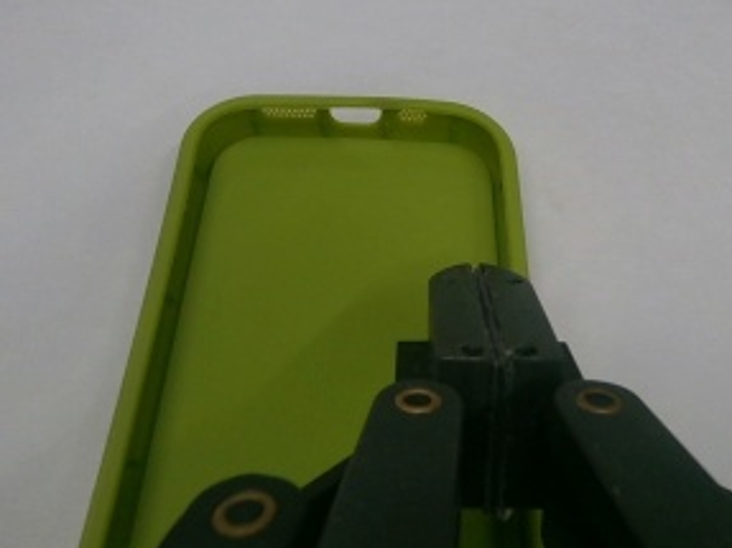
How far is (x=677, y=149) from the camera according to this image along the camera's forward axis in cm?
14.4

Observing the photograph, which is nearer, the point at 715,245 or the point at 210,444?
the point at 210,444

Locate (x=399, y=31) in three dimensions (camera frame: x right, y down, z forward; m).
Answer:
(0.010, -0.072, 0.166)

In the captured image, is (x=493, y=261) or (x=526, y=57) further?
(x=526, y=57)

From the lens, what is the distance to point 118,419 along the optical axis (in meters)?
0.109

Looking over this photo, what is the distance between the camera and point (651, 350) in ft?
0.384

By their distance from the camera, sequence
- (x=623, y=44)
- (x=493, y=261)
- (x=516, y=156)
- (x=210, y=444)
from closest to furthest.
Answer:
(x=210, y=444) < (x=493, y=261) < (x=516, y=156) < (x=623, y=44)

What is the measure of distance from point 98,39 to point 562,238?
0.461ft

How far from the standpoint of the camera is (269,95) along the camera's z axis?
141 millimetres

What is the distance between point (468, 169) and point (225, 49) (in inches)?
3.10

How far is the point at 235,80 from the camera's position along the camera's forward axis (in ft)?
0.514

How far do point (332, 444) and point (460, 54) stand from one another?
0.119 meters

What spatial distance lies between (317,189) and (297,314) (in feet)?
0.116

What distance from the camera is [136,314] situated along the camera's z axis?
0.124m

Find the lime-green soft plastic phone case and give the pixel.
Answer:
(314, 319)

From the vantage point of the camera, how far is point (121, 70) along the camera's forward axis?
15.9 centimetres

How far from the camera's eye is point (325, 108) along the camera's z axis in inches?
5.53

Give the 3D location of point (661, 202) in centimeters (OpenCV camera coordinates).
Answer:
(7.6, -1.8, 13.6)
